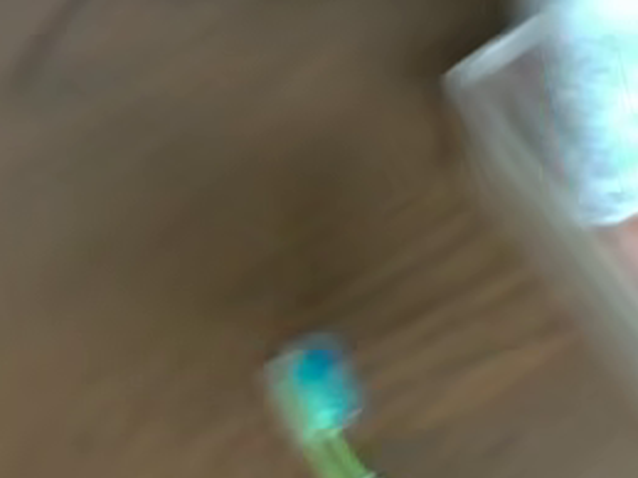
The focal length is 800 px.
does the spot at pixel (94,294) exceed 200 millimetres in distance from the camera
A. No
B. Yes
B
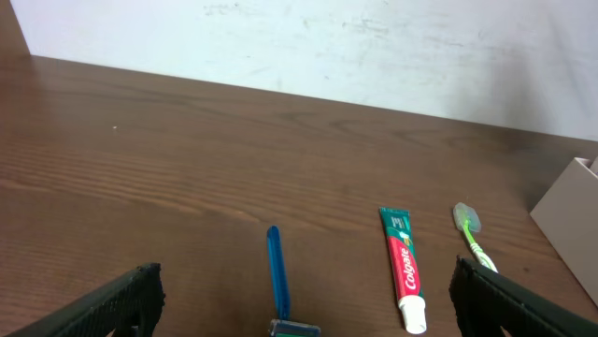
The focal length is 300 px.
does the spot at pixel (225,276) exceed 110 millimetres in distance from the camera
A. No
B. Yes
B
